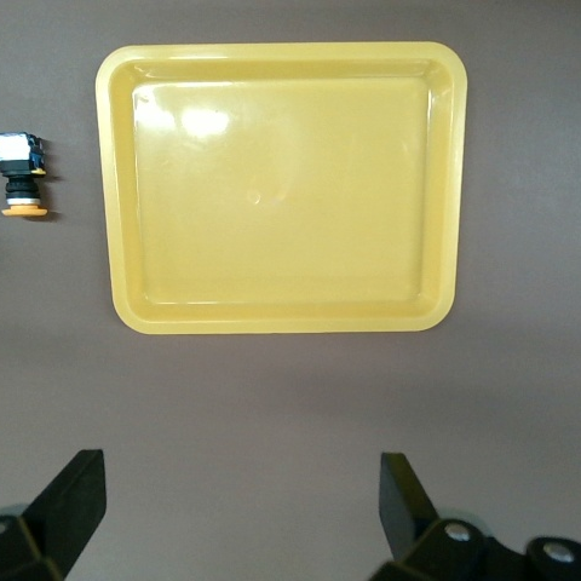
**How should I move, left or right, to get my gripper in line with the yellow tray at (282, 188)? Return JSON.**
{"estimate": "right"}

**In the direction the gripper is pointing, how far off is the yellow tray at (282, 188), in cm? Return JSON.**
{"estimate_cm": 31.6}

